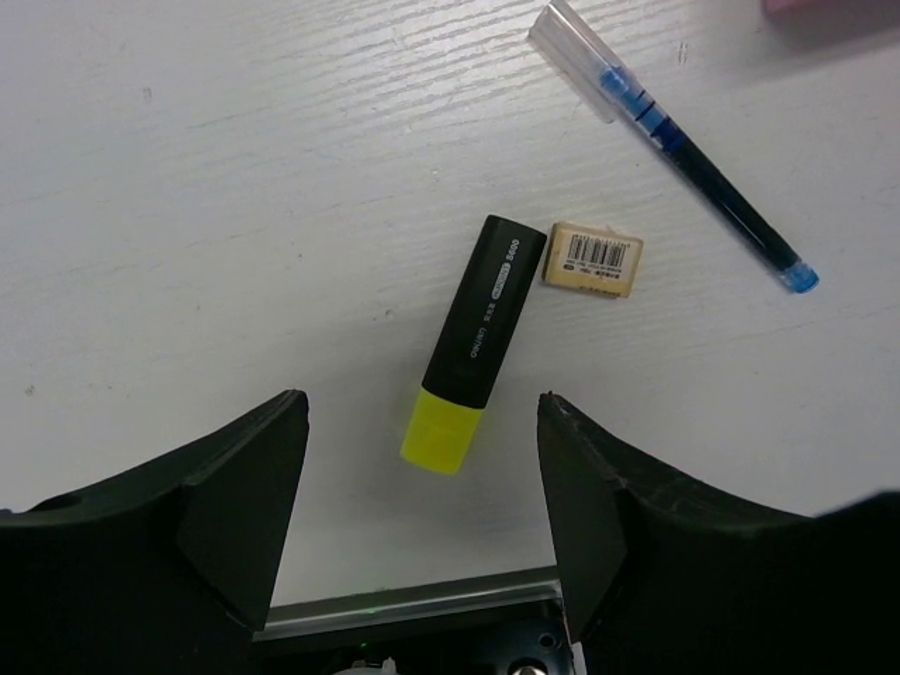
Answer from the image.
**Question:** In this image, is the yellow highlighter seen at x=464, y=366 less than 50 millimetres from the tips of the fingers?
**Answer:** no

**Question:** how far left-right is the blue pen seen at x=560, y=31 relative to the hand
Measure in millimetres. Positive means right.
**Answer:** 47

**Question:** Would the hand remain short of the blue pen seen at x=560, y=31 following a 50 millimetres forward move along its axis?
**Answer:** yes

